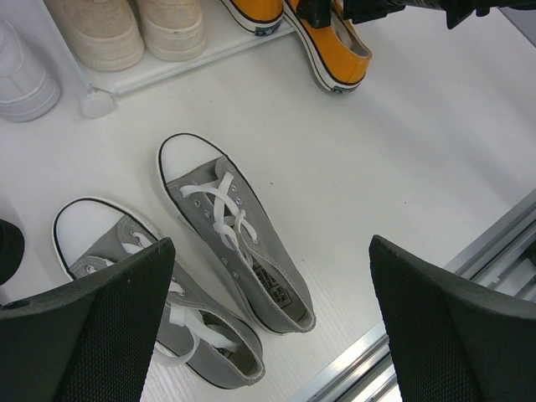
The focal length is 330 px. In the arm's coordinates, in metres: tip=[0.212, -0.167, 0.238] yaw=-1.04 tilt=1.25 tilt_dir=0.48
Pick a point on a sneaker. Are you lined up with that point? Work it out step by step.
Sneaker: at (339, 58)
Where the gripper would land if lowered vertically: (242, 288)
Error right in the image ≈ 0.113 m
Error up in the image ≈ 0.284 m
Image right, in the arm's axes = (cos(yaw), sin(yaw)) = (cos(-1.04), sin(-1.04)) = (0.506, -0.862)
Image up, in the arm's axes = (-sin(yaw), cos(yaw)) = (0.862, 0.506)
Move = error right * image right + error up * image up = 0.113 * (0.506, -0.862) + 0.284 * (0.862, 0.506) = (0.302, 0.046) m
New position = tip + move = (0.212, -0.167) + (0.302, 0.046) = (0.514, -0.121) m
Distance to move = sqrt(0.302^2 + 0.046^2) = 0.305 m
Lined up (within 0.02 m)? 0.305 >= 0.02, so no
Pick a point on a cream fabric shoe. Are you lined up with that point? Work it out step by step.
Cream fabric shoe: at (173, 31)
Where the gripper would land if lowered vertically: (242, 288)
Error right in the image ≈ -0.093 m
Error up in the image ≈ 0.294 m
Image right, in the arm's axes = (cos(yaw), sin(yaw)) = (cos(-1.04), sin(-1.04)) = (0.506, -0.862)
Image up, in the arm's axes = (-sin(yaw), cos(yaw)) = (0.862, 0.506)
Move = error right * image right + error up * image up = -0.093 * (0.506, -0.862) + 0.294 * (0.862, 0.506) = (0.206, 0.229) m
New position = tip + move = (0.212, -0.167) + (0.206, 0.229) = (0.418, 0.062) m
Distance to move = sqrt(0.206^2 + 0.229^2) = 0.308 m
Lined up (within 0.02 m)? 0.308 >= 0.02, so no
